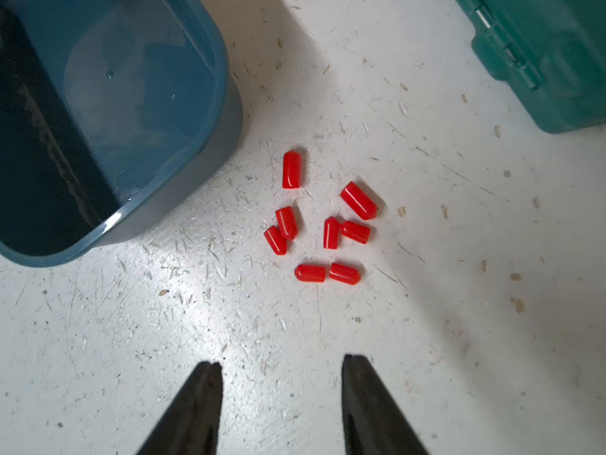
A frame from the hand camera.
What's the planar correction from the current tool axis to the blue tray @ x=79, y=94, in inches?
Left 5.9in, then up 1.8in.
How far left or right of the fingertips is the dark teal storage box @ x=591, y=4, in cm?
Right 13.6cm.
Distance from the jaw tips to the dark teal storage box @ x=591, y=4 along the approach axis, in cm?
9.6cm.
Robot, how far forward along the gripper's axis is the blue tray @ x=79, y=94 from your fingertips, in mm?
187mm.
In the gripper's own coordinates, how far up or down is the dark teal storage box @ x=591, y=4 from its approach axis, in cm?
Up 9.7cm.
